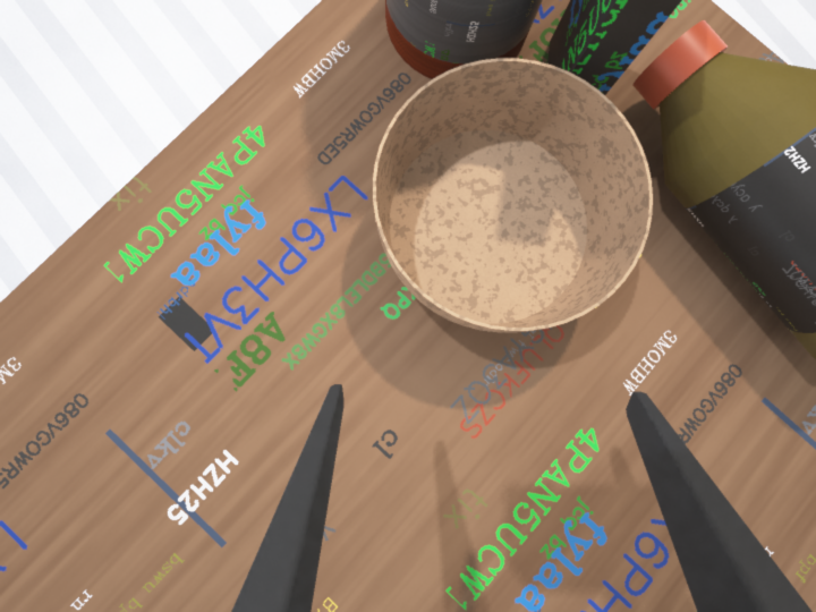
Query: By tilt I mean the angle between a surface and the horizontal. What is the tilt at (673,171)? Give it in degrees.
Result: 82
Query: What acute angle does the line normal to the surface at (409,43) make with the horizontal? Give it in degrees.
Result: 1
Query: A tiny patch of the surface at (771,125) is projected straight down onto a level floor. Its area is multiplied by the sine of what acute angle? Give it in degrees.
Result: 64
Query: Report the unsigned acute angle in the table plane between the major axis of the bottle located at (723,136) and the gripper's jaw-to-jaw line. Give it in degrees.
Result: 51
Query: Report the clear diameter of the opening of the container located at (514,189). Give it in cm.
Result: 9.3
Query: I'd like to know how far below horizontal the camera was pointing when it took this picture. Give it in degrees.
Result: 83
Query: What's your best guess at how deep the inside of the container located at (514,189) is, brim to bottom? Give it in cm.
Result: 4.0
